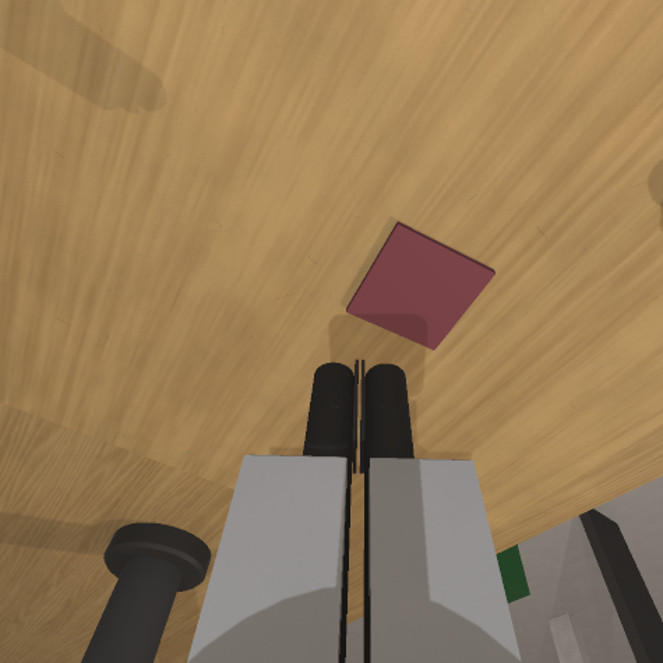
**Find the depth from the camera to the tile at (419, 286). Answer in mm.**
about 223 millimetres

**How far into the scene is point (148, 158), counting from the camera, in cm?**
about 20.1 centimetres

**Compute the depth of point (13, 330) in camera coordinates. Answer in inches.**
about 10.6 inches

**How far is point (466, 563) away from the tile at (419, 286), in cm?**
about 16.1 centimetres

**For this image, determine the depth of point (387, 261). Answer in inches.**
about 8.5 inches

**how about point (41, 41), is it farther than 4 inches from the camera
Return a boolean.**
true

